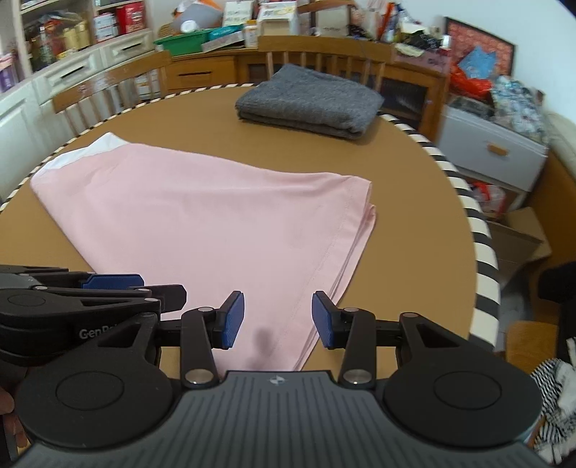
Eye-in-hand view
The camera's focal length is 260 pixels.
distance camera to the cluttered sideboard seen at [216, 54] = 86.1 centimetres.
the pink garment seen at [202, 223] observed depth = 27.4 centimetres.
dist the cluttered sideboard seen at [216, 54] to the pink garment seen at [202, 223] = 92.3 centimetres.
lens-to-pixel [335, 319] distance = 9.9 centimetres.
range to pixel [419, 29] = 56.7 centimetres.
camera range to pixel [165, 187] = 32.2 centimetres.
